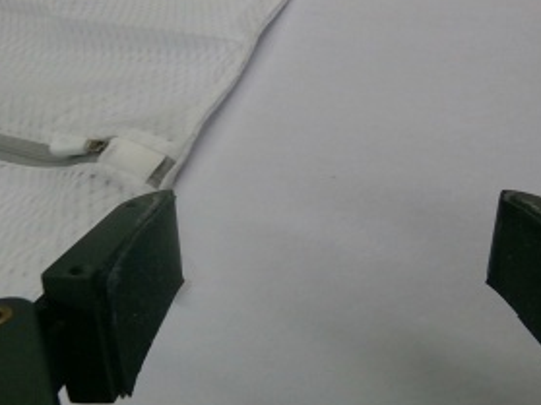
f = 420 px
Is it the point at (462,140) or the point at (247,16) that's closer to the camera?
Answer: point at (462,140)
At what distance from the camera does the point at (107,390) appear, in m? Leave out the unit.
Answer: 0.072
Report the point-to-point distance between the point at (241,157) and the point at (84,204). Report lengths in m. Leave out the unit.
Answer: 0.073
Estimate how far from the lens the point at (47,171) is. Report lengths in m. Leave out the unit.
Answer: 0.218
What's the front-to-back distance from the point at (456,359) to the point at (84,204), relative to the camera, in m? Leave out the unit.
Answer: 0.080
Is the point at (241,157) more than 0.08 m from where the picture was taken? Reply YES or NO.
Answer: YES.
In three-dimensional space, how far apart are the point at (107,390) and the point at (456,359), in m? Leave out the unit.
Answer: 0.093
